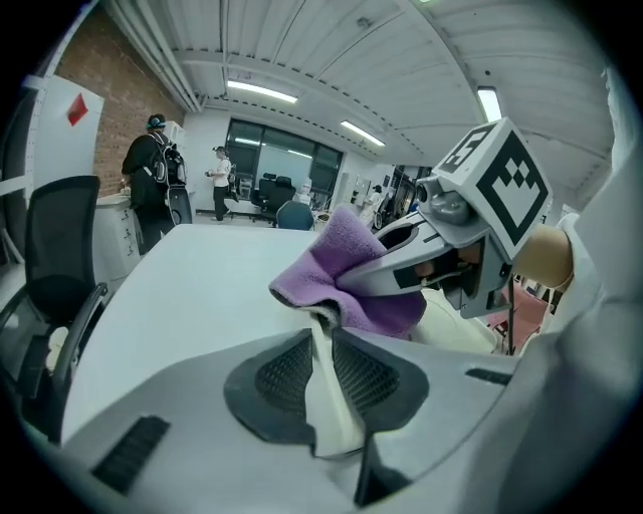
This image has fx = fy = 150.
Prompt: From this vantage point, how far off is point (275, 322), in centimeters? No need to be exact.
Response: around 21 cm

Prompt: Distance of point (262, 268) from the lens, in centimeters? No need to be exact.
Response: around 34 cm

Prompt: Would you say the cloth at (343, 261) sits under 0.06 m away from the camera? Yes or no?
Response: no

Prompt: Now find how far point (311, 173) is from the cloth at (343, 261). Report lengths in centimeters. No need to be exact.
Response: around 500 cm

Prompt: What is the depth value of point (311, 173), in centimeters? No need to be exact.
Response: around 441 cm

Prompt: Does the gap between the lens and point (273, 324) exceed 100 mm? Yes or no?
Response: yes

